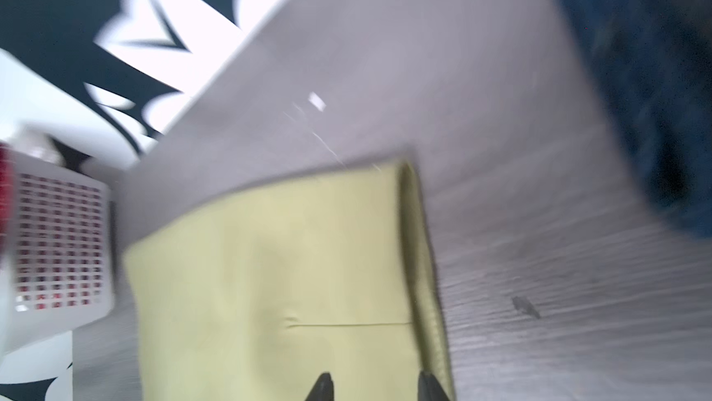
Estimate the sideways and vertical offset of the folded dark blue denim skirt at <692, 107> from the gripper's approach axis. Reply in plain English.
Shift 97mm right and 80mm up.
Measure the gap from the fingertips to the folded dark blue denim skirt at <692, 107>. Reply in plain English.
129mm away.
